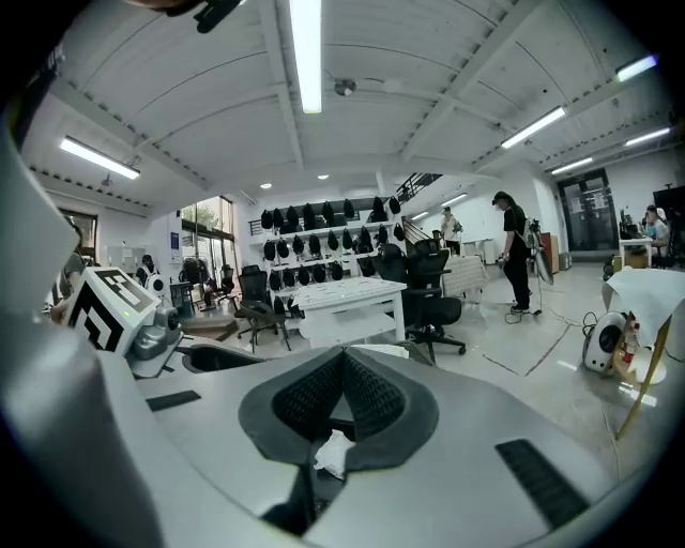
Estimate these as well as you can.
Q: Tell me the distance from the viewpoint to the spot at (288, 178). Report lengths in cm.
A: The spot at (288, 178) is at a depth of 279.0 centimeters.
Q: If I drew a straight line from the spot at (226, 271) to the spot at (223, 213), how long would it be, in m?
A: The segment joining the spot at (226, 271) and the spot at (223, 213) has a length of 3.696 meters.
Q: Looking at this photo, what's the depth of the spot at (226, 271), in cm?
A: The z-distance from the camera to the spot at (226, 271) is 464.2 centimeters.
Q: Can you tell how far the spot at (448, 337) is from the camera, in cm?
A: The estimated depth of the spot at (448, 337) from the camera is 154.8 centimeters.
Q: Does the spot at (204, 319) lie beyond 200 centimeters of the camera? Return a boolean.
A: true
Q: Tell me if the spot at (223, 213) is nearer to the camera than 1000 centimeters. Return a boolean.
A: true
